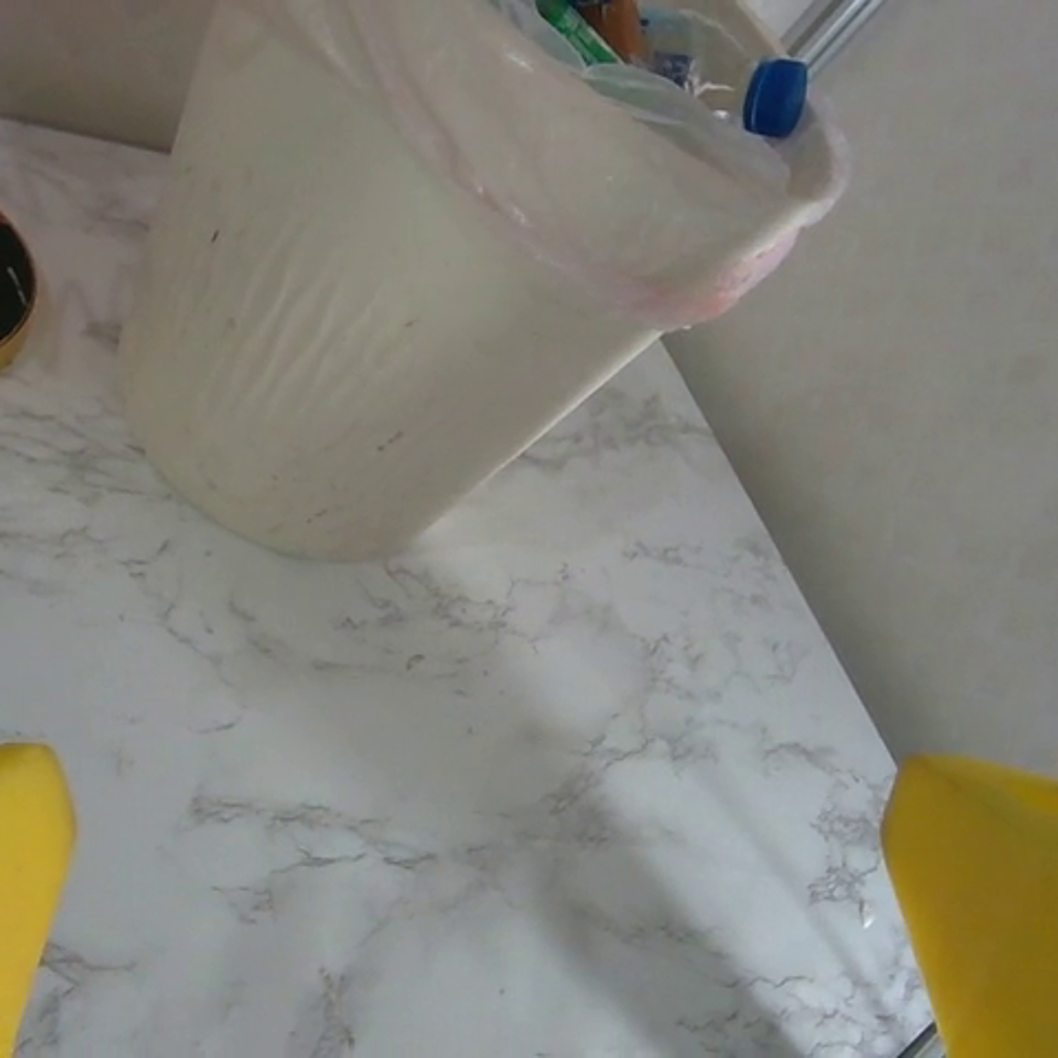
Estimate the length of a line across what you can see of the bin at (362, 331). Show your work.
True size ≈ 27.5 cm
Edges: (144, 279), (761, 279)
Size in pixels = 761 - 144 = 617 px
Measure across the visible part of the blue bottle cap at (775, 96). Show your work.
True size ≈ 2.7 cm
Edges: (747, 94), (806, 100)
Size in pixels = √((806 - 747)² + (100 - 94)²) = 59 px
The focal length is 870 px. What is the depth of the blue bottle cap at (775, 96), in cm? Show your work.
Distance from the camera = focal length · true size / size in pixels = 870 · 2.7 / 59 = 39.8 cm
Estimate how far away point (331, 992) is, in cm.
37.0
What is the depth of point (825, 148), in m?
0.37
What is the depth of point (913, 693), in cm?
74.2
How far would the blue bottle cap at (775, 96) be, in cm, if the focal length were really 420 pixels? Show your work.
Distance from the camera = focal length · true size / size in pixels = 420 · 2.7 / 59 = 19.2 cm
